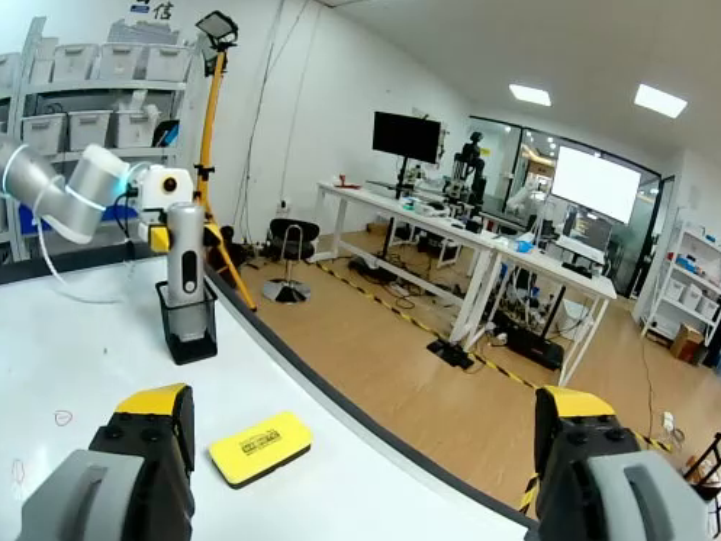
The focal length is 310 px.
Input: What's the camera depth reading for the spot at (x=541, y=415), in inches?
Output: I'd say 3.1 inches.
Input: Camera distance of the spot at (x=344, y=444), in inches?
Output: About 12.5 inches from the camera.
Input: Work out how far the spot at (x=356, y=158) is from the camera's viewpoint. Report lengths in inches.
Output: The depth is 138.4 inches.
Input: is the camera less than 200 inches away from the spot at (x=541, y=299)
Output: yes
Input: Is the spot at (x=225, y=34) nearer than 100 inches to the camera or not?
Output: yes
